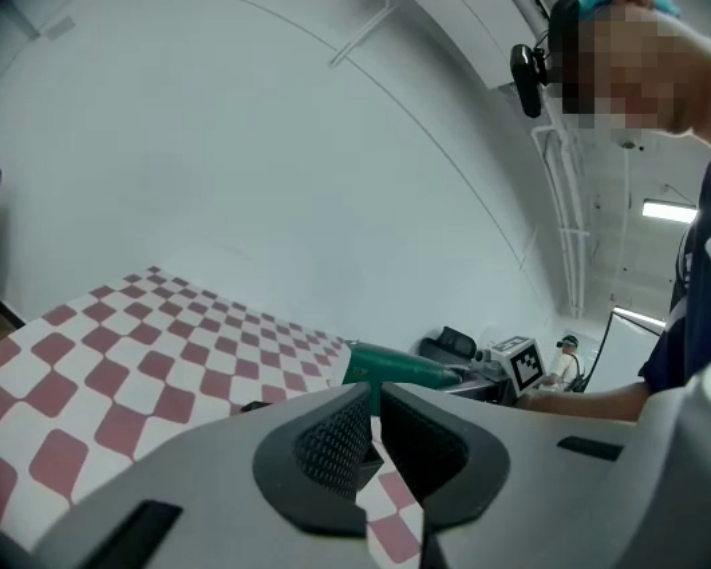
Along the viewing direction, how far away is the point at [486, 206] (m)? Approximately 1.401 meters
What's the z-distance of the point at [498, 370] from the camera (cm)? Approximately 23.3 centimeters
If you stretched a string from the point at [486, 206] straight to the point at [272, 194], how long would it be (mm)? Approximately 1578 millimeters
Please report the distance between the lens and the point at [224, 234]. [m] Approximately 0.781 meters
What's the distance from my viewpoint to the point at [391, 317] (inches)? Approximately 49.4 inches
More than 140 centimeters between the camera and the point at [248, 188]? Nope
